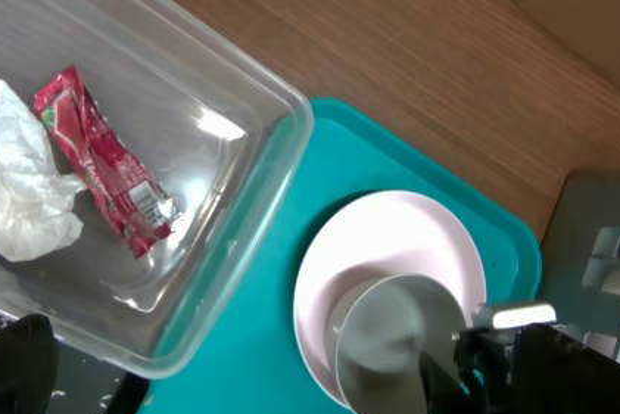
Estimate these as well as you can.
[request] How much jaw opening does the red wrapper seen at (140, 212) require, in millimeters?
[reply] roughly 34 mm
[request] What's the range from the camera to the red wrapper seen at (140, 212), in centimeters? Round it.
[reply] Somewhere near 32 cm.
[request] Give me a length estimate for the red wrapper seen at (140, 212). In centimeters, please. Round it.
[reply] Roughly 13 cm.
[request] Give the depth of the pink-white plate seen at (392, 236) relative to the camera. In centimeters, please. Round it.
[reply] I'd estimate 42 cm.
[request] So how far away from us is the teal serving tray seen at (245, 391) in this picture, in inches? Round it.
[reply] It's about 15 in away.
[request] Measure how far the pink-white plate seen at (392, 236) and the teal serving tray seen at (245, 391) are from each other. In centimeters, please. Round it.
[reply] The distance is about 18 cm.
